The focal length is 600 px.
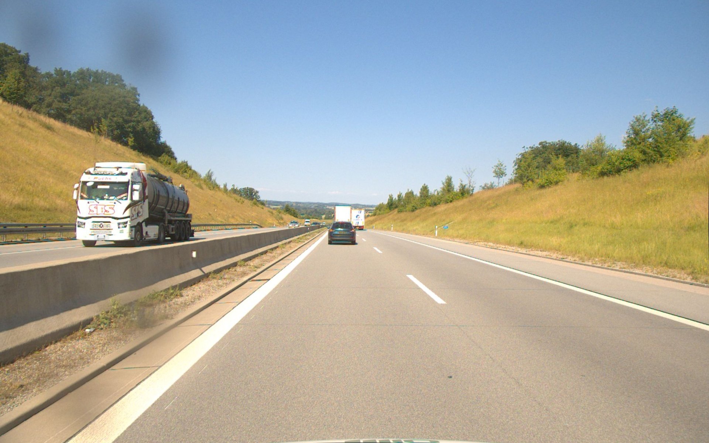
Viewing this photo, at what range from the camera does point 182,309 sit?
391 inches

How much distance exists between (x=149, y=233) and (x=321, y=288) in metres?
19.4

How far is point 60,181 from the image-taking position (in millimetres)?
54099

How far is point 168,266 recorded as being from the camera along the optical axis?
11.9 meters

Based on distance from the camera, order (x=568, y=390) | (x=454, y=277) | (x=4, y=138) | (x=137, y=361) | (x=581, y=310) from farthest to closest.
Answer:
(x=4, y=138) → (x=454, y=277) → (x=581, y=310) → (x=137, y=361) → (x=568, y=390)

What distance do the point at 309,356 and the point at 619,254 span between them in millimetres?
20653

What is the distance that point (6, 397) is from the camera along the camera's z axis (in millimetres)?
4976

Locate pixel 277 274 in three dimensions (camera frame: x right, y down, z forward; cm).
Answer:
(-232, 151, 1665)

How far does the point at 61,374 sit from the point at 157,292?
4806 mm

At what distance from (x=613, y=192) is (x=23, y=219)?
37.2m

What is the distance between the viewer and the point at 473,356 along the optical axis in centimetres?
683

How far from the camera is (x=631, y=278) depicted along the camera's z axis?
1686 cm

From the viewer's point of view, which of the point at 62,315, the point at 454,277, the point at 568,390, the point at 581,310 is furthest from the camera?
the point at 454,277

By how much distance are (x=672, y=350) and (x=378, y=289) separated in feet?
23.2

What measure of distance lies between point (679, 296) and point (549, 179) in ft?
165

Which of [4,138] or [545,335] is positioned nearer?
[545,335]

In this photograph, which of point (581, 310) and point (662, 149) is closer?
point (581, 310)

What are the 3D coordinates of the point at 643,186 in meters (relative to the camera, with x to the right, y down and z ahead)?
(16.33, -1.70, 34.32)

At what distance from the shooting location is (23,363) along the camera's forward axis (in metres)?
6.02

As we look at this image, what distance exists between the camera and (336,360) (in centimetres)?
657

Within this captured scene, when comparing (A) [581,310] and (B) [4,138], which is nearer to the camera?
(A) [581,310]

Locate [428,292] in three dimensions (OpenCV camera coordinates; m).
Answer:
(1.48, 1.53, 12.88)

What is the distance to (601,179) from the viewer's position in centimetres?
4490
